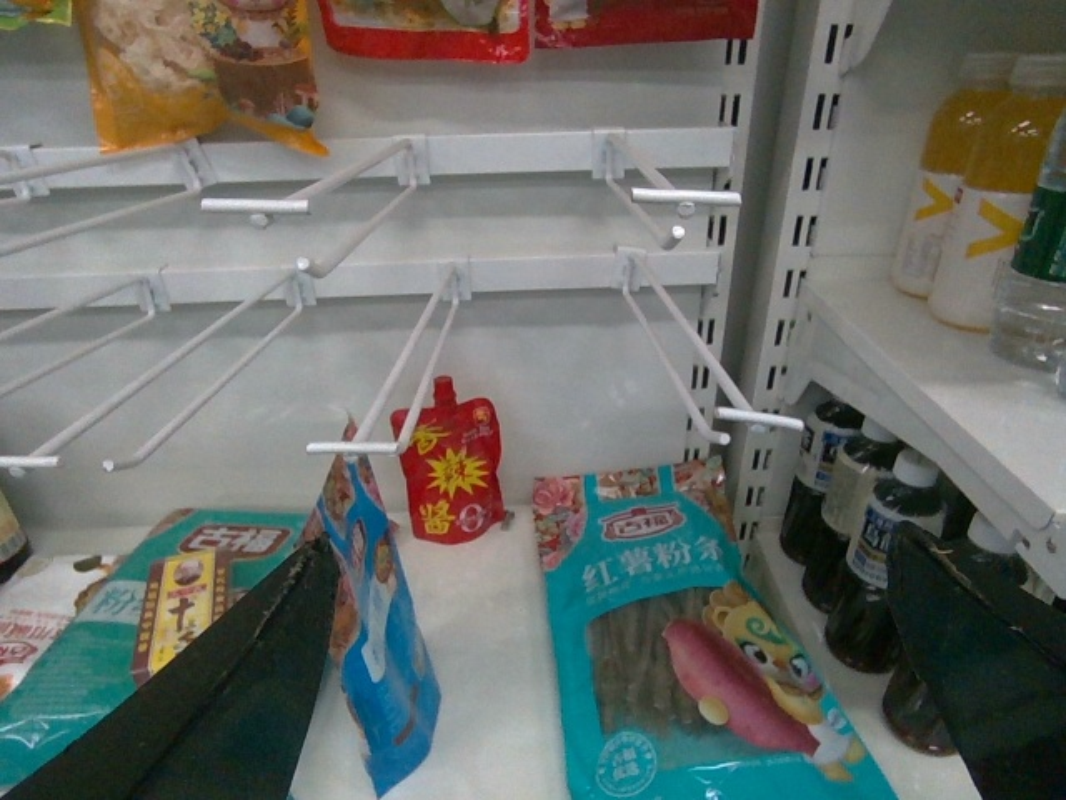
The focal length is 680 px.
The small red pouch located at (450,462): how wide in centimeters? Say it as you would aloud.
nine centimetres
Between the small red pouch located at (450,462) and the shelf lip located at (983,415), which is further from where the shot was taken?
the small red pouch
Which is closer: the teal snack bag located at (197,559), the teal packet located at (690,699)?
the teal packet
